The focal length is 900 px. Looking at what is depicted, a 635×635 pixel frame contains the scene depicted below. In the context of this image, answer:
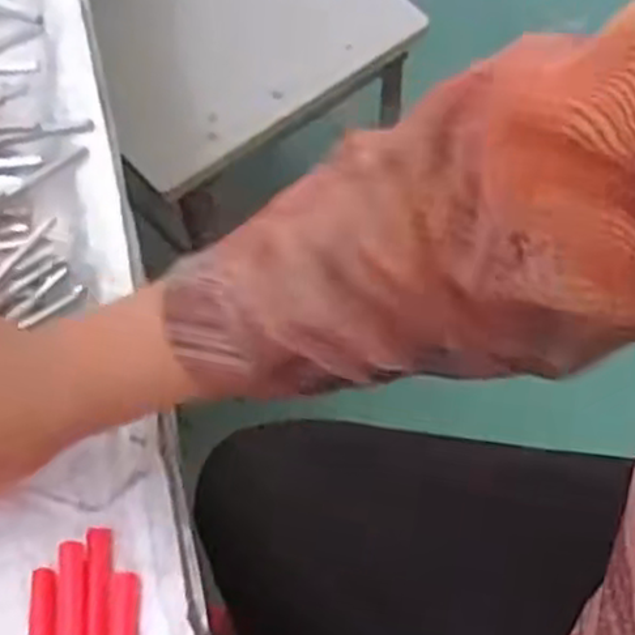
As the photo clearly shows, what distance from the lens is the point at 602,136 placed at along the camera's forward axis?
262 mm

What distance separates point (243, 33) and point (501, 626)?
0.669m

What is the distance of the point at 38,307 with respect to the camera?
52.3 cm

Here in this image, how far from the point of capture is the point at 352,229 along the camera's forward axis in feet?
1.167

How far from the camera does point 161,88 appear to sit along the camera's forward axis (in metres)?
0.900

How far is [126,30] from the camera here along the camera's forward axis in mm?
914

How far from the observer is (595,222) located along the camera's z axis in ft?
0.934

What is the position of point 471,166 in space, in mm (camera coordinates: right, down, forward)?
(57, -55, 351)

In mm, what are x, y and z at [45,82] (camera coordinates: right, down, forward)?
(-172, -145, 605)

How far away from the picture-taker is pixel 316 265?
0.366m

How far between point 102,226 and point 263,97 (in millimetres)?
416

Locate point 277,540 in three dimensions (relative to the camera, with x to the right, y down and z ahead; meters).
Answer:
(-0.023, 0.127, 0.503)

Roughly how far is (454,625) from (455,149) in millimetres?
262

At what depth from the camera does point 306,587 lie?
0.493 m

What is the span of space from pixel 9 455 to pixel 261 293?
0.500 feet

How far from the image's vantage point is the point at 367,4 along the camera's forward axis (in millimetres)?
975
